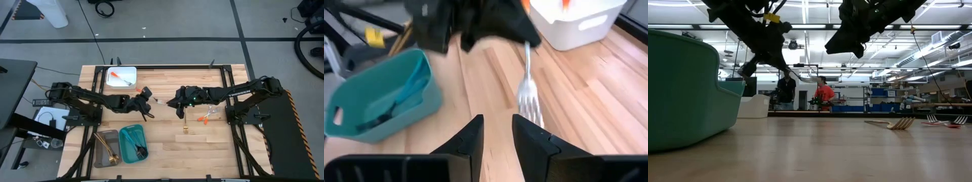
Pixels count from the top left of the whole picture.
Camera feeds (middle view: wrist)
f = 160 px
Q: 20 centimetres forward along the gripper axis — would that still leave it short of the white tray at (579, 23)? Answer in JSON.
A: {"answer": true}
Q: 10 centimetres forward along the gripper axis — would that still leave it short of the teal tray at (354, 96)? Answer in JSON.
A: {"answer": true}
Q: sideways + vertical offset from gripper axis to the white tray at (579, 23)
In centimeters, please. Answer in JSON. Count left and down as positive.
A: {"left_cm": -17.6, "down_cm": -7.1}
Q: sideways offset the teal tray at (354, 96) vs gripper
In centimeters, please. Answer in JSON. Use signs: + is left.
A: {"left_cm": 29.8}
